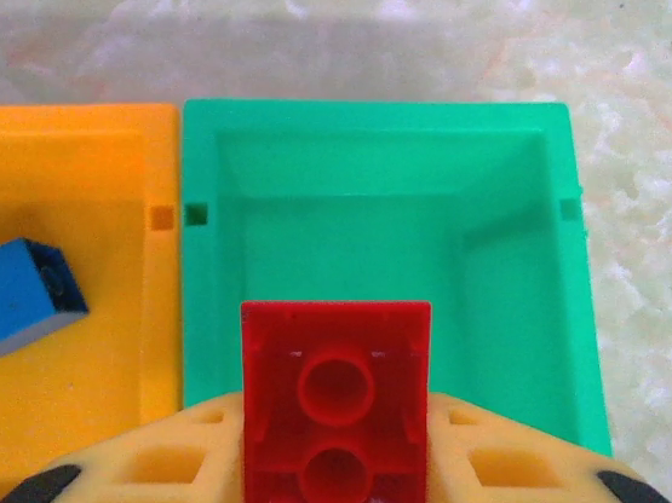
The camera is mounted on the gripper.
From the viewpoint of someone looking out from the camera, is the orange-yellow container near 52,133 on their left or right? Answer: Left.
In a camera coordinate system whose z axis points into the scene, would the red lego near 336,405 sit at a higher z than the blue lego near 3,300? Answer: No.
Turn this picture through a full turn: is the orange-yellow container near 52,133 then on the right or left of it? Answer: Left.
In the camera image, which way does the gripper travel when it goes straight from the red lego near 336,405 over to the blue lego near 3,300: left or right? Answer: Left.
